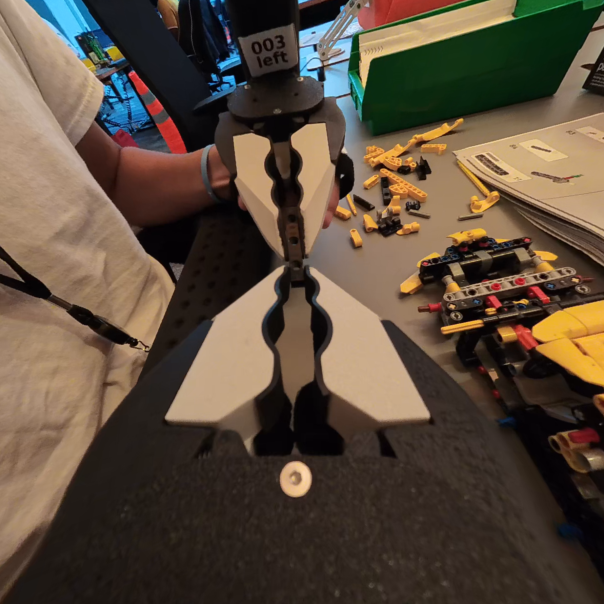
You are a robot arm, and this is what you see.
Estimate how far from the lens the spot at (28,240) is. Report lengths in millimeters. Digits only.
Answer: 184
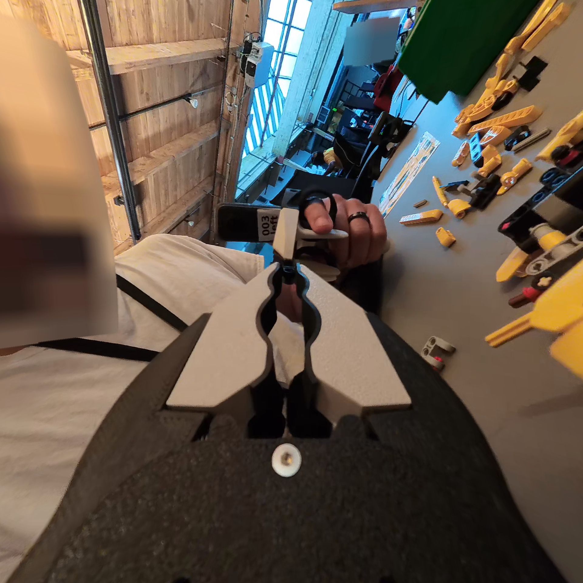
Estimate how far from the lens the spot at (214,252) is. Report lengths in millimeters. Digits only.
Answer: 438
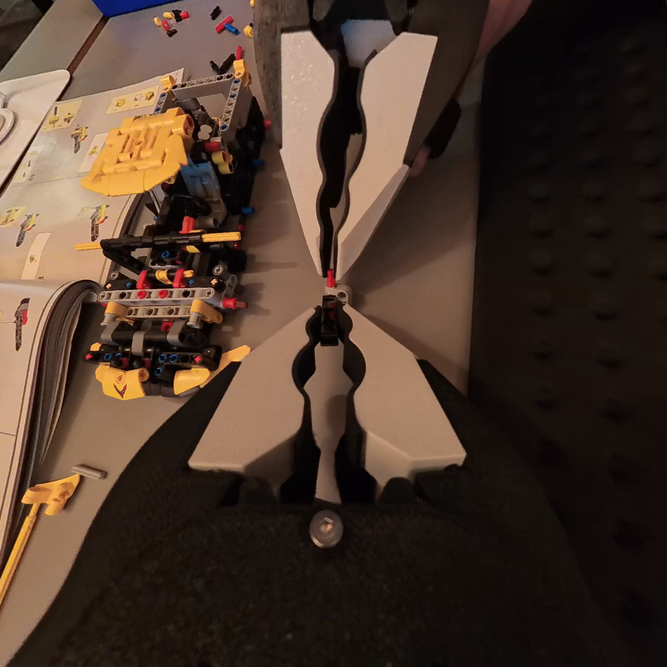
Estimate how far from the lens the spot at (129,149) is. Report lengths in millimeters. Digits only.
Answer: 167
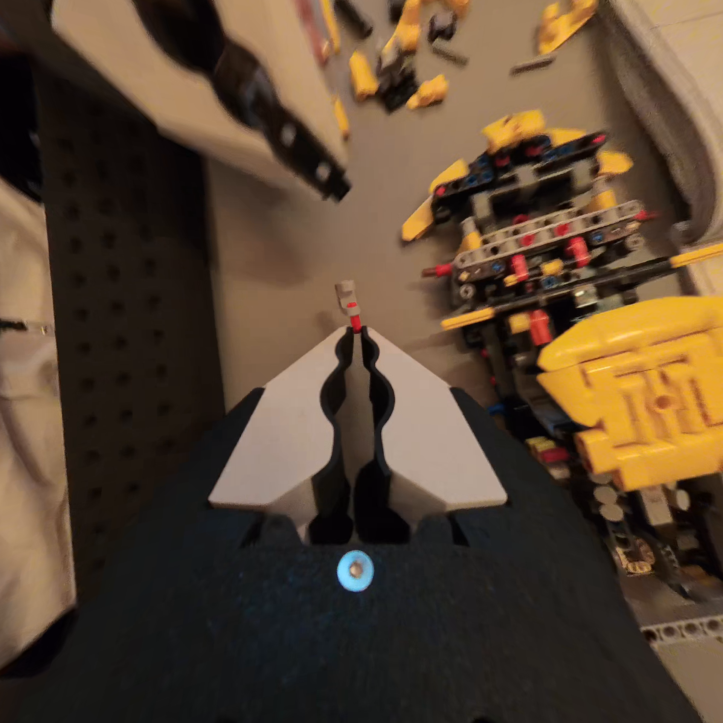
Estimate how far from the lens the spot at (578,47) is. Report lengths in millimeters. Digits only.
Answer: 177
